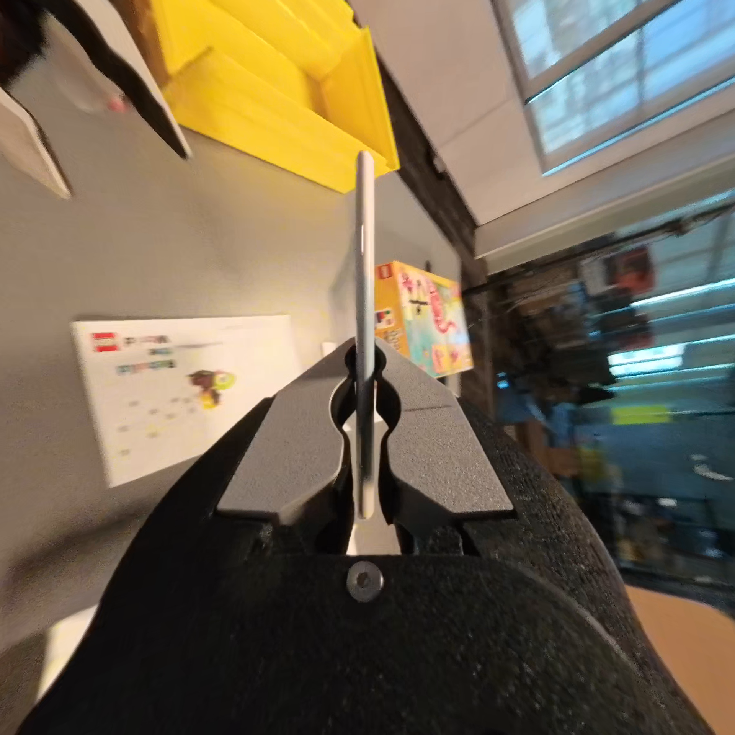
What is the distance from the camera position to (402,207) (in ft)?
2.178

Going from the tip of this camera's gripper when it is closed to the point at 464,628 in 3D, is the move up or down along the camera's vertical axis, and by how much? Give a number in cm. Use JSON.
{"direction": "down", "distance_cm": 5.2}

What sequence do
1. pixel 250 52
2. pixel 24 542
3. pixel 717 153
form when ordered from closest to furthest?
pixel 24 542, pixel 250 52, pixel 717 153

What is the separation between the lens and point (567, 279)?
10.914 feet

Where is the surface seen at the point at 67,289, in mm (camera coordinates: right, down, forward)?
(-223, -58, 229)

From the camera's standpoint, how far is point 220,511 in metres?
0.065

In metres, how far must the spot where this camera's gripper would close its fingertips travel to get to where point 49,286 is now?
0.243

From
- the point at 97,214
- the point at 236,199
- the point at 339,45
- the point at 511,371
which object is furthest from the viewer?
the point at 511,371

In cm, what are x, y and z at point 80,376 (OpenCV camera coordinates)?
(-21.0, 0.7, 22.6)

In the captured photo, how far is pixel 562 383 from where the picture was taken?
3.708m

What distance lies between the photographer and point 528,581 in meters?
0.050

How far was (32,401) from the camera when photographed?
206 millimetres

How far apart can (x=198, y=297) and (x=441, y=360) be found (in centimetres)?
39.1

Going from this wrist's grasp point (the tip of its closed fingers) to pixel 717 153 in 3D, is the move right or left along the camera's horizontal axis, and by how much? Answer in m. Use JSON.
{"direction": "right", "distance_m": 2.593}

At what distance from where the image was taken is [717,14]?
1952 mm

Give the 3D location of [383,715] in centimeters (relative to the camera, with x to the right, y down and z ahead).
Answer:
(0.2, 4.3, 3.8)

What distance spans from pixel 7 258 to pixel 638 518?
191.66 inches

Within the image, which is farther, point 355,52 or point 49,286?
point 355,52

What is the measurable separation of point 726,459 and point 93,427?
5.601 metres

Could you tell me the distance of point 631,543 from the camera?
3307 millimetres

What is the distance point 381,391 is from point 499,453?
0.136 feet

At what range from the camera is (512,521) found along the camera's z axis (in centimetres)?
6.3

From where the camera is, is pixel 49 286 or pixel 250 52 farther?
pixel 250 52

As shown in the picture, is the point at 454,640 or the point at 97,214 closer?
the point at 454,640

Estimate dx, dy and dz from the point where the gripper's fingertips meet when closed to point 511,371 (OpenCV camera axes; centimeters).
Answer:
(172.3, 6.2, 354.3)

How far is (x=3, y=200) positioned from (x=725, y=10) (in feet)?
12.148

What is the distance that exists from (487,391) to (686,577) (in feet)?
8.422
